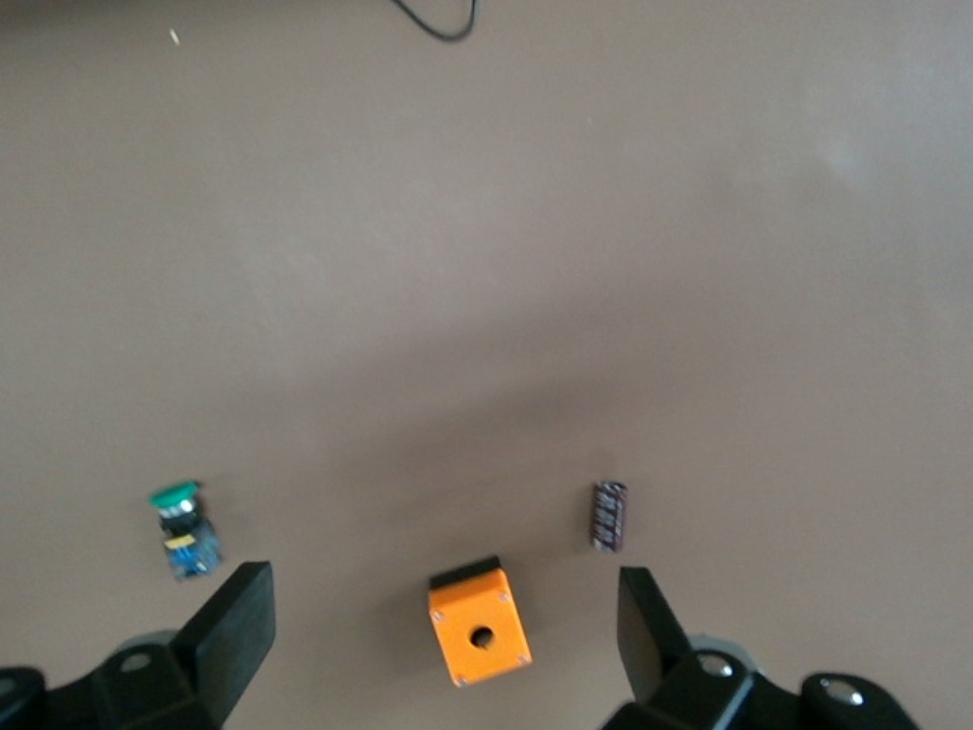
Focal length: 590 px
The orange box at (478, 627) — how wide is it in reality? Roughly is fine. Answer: ~7 centimetres
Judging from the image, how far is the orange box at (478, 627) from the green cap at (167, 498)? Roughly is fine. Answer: ~29 centimetres
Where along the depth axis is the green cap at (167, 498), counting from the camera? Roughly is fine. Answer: ~49 centimetres
